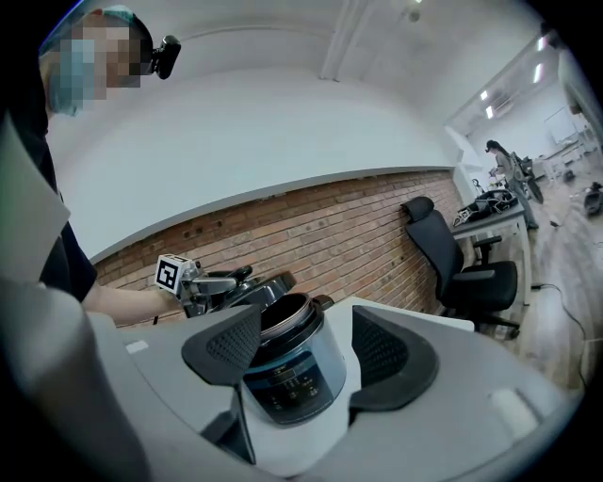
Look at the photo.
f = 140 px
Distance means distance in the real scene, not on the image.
I want to know how far the point at (x=372, y=118) is from the point at (x=328, y=184).
=> 37.3 in
nearer the camera? the point at (x=372, y=118) or the point at (x=321, y=318)
=> the point at (x=321, y=318)
Out of the point at (x=247, y=225) and the point at (x=422, y=269), which one is the farther away?
=> the point at (x=422, y=269)
